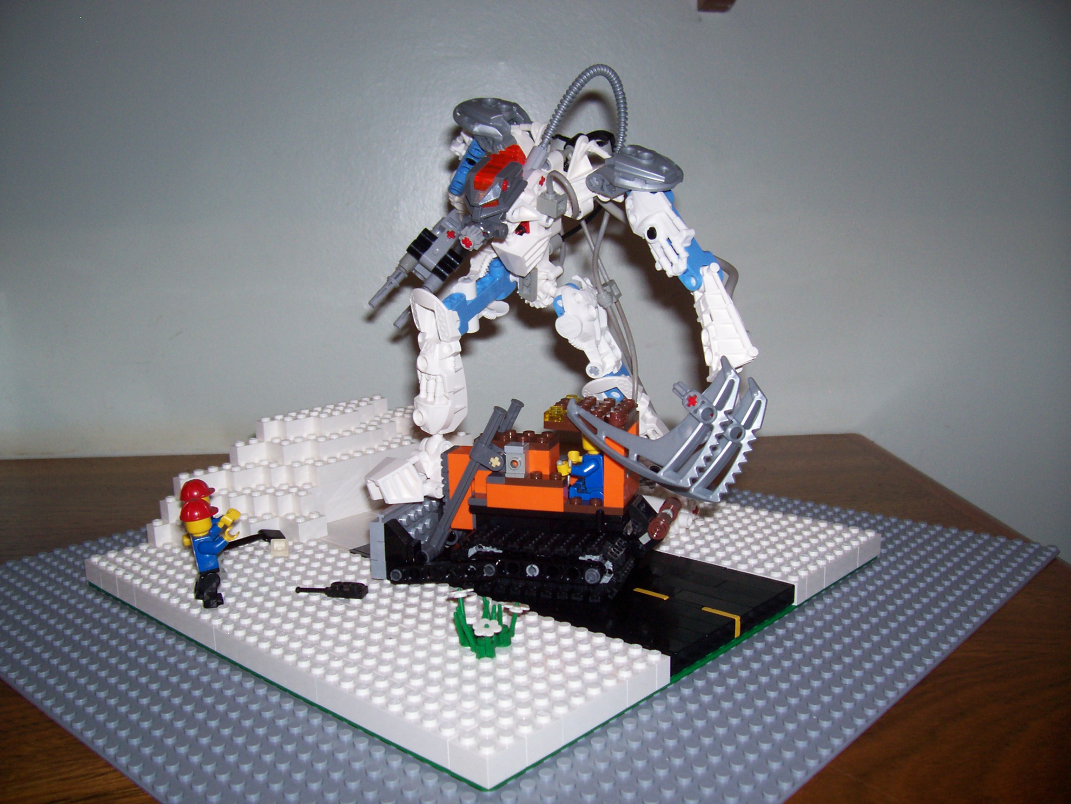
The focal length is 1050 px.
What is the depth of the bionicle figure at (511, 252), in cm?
47.2
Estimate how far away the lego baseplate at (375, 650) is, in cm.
41.9
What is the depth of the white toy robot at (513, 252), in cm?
47.2
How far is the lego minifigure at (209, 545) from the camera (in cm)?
41.8
